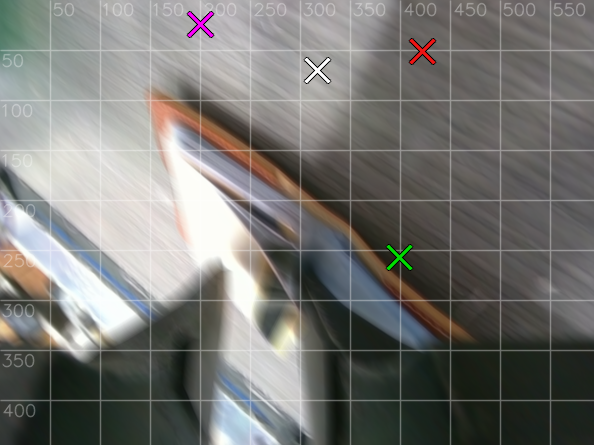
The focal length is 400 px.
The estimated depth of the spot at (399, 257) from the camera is 13 cm.
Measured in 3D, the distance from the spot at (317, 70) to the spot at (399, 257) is 6 cm.
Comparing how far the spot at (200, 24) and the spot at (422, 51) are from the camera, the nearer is the spot at (422, 51).
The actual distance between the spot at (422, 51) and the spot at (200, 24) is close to 7 cm.
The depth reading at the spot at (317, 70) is 10 cm.
